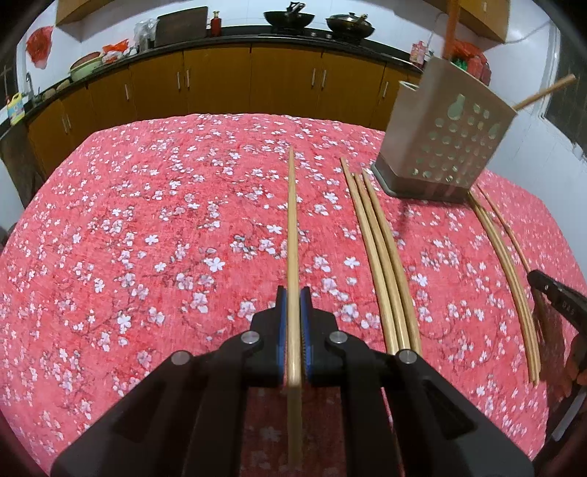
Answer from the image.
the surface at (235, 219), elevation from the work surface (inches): 0.0
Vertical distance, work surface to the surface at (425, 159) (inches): 1.9
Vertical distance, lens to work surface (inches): 4.9
